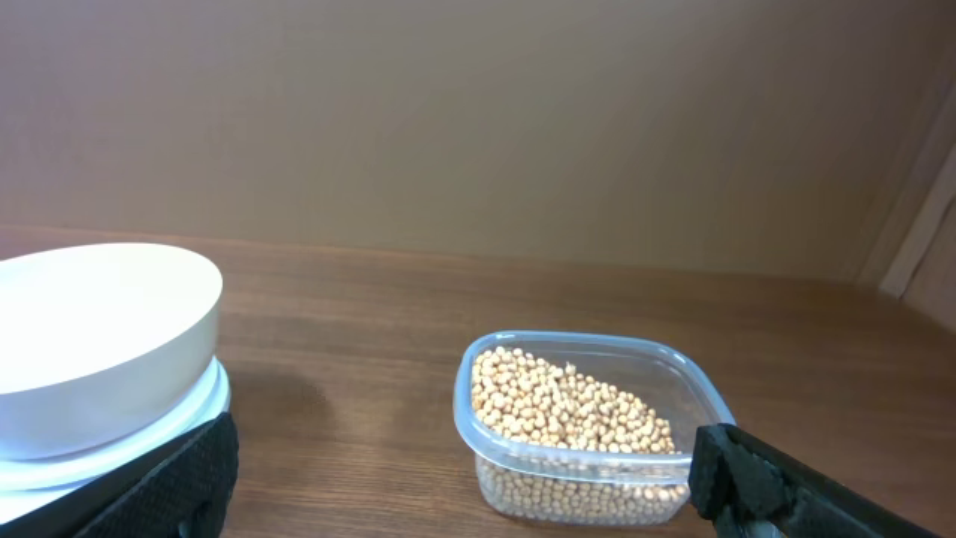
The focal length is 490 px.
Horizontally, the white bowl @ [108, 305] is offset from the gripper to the left.
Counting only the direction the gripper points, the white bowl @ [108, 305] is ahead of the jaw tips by 23.4 centimeters.
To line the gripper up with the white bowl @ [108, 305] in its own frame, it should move 26.9 centimeters left and 9.9 centimeters down.
